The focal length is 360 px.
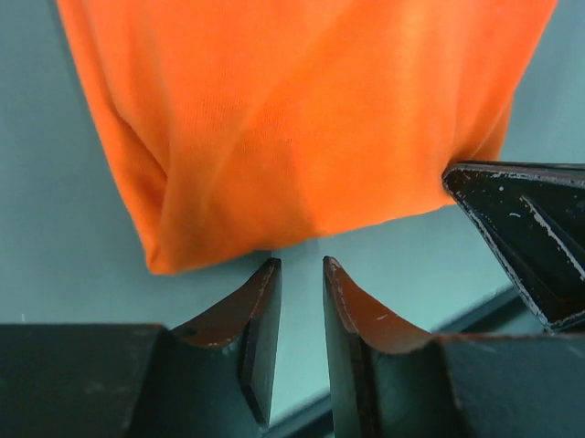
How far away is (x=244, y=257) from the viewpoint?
13.9 centimetres

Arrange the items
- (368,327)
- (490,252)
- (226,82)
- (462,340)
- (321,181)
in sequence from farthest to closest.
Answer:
1. (490,252)
2. (321,181)
3. (226,82)
4. (368,327)
5. (462,340)

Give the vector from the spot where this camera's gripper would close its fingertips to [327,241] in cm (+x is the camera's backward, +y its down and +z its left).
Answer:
(-1.1, -0.9, -1.3)

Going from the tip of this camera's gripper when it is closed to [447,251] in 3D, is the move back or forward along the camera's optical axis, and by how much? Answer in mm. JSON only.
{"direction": "forward", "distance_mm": 57}

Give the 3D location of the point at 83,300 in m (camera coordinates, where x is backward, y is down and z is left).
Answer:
(-0.117, 0.027, 0.071)

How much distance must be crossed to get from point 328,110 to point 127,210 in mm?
75

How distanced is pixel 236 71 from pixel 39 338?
3.51 inches

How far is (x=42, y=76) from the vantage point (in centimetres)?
9.1

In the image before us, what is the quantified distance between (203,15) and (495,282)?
9.67 inches

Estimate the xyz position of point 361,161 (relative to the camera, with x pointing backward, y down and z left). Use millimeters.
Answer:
(-141, -23, -25)

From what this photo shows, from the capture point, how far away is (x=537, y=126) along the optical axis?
0.201m

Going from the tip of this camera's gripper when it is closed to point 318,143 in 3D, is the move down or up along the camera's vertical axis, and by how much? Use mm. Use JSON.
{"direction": "up", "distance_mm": 47}

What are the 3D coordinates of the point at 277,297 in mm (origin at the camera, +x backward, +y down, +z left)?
(-122, 27, 7)

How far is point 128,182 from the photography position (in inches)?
4.18

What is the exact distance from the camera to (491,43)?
0.493 ft

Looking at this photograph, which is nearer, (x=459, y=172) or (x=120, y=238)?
(x=120, y=238)

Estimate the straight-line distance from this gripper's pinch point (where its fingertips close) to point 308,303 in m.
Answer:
0.028

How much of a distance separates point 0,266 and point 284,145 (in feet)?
0.304

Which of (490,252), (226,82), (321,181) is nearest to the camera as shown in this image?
(226,82)

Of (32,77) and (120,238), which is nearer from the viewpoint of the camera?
(32,77)

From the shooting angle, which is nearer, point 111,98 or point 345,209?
point 111,98

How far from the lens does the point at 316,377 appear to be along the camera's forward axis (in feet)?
0.628

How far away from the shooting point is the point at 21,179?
9.7 cm

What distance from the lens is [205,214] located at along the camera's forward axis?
0.390 ft

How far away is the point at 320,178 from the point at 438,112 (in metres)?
0.058

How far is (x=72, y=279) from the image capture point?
0.113 meters

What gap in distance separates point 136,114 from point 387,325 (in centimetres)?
8.6
